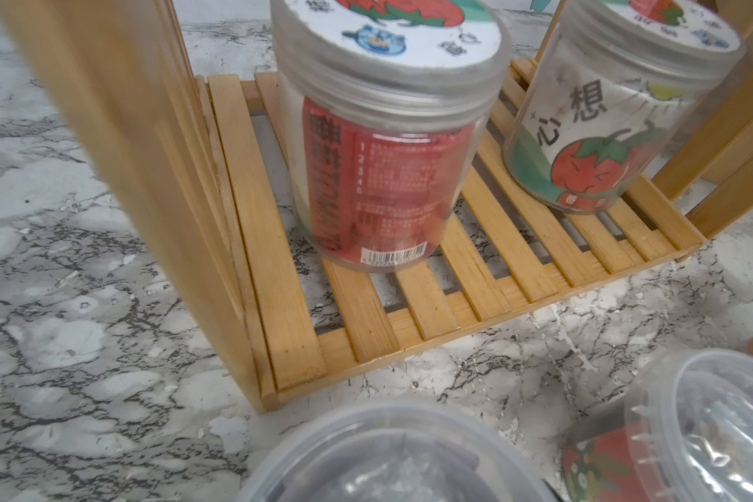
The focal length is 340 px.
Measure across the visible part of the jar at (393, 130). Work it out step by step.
Actual size ~ 7.4 cm
Opposite edges: (284, 130), (483, 130)
Apparent size = 483 - 284 = 199 px
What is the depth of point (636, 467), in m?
0.110
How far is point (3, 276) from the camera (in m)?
0.158
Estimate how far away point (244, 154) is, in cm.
19.9
